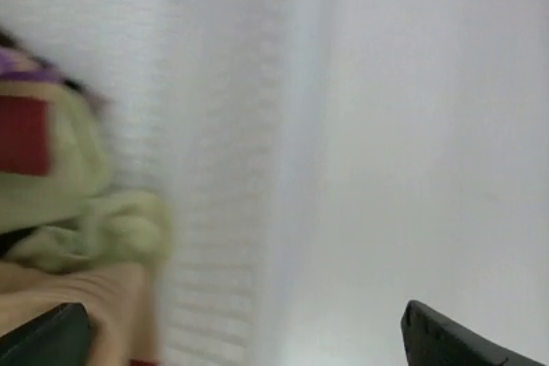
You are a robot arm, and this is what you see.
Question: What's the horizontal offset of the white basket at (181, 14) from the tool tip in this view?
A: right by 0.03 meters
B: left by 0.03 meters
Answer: B

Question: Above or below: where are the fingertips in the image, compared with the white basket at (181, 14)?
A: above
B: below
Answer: B

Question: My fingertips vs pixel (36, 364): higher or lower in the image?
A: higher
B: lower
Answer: A

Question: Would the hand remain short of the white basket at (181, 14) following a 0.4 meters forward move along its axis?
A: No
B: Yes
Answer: A

